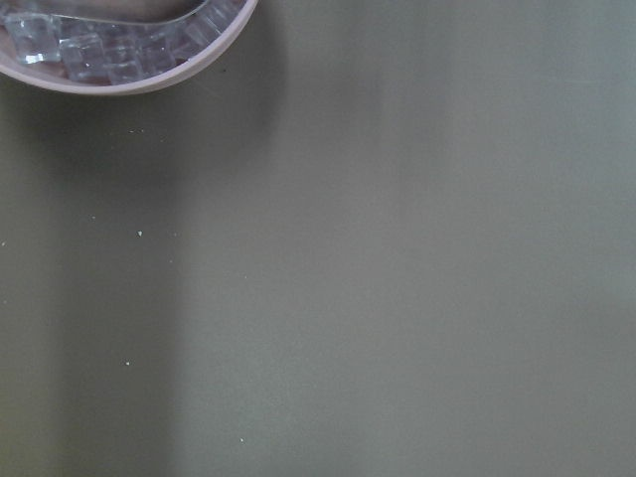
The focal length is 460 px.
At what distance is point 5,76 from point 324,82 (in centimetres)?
22.4

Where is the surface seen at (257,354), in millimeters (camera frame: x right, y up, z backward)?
(-46, -89, -348)

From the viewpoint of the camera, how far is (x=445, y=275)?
353 mm

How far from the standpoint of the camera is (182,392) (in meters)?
0.346

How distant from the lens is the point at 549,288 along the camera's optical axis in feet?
1.180

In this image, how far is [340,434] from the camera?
0.357 m

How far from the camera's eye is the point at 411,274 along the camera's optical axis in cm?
35.1

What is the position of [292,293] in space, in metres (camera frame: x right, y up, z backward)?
(-0.020, -0.043, -0.346)

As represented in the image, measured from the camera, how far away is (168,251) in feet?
1.107

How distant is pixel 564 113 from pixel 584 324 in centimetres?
16.6

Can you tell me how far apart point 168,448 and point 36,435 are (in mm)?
98

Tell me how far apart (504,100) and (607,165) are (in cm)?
9.7

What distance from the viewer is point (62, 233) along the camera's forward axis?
1.086ft

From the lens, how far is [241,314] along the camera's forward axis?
0.345 meters

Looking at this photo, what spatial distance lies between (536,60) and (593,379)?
0.255m

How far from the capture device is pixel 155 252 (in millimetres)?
337

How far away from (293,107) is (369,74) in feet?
0.200

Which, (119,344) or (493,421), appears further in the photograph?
(493,421)

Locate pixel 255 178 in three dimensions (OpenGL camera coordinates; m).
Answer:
(-0.047, 0.043, -0.338)

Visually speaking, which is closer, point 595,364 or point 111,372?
point 111,372
